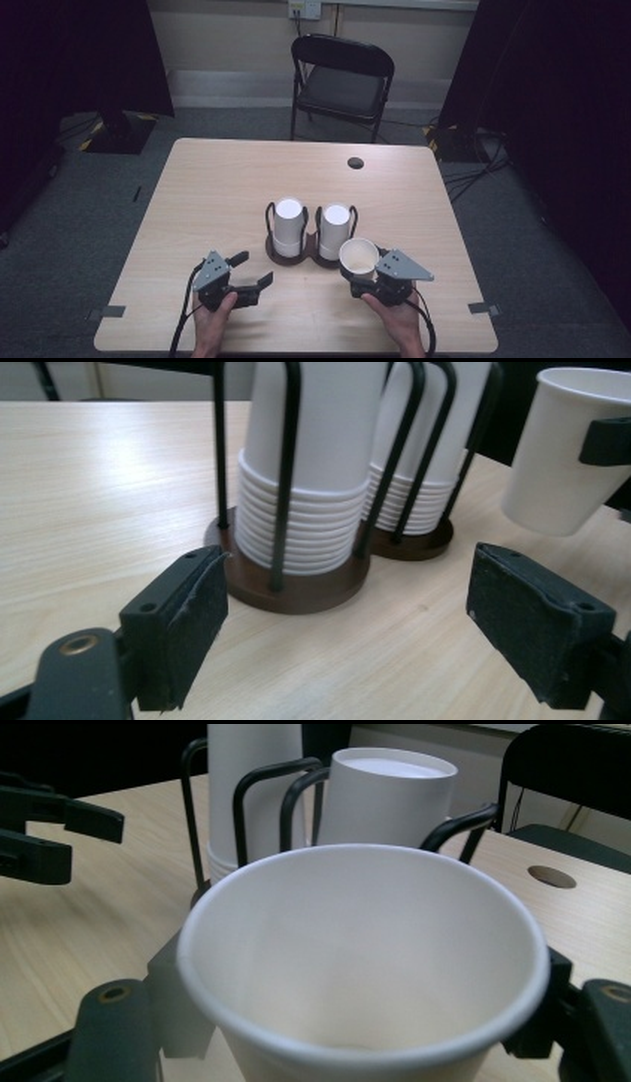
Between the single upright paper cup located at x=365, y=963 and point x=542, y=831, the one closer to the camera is the single upright paper cup located at x=365, y=963.
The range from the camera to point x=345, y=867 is 3.5 in.
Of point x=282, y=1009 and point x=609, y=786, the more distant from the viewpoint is point x=609, y=786.
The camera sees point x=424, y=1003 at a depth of 3.6 in.
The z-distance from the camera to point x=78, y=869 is 12.0 in.
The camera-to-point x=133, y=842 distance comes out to 14.1 in.
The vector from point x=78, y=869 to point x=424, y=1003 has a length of 13.4 in.
